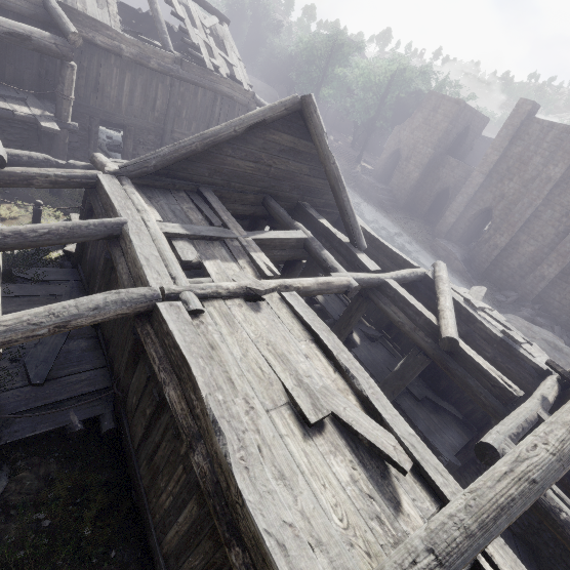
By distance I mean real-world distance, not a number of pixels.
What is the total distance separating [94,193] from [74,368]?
4.02 metres

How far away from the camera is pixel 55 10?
34.8 ft

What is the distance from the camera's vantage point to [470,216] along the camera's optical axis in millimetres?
29414

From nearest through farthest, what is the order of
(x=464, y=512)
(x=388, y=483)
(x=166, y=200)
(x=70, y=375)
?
(x=464, y=512) → (x=388, y=483) → (x=70, y=375) → (x=166, y=200)

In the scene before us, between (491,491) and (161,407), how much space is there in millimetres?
4422

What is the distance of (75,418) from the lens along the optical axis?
6275 millimetres

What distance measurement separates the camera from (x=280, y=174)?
10769 mm

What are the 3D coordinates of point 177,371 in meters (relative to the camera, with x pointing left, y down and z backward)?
(1.49, 1.21, -4.61)

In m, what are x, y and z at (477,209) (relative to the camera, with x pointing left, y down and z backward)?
(-17.25, -6.74, -28.89)

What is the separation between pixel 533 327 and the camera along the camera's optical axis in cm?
1904

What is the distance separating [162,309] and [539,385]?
9151mm

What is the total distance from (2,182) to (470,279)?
29.5m

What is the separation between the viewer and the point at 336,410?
4.78 m

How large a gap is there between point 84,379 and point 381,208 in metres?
32.4

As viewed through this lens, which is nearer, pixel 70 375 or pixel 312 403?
pixel 312 403

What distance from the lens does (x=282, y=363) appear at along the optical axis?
16.8 ft

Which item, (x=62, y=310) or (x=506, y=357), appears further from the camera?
(x=506, y=357)

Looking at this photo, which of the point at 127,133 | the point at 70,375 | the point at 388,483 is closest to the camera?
the point at 388,483

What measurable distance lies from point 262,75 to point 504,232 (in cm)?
4189

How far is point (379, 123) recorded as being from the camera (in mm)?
39557

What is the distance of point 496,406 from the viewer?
286 inches

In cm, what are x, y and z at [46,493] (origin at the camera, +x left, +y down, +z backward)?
(388, 340, -545)
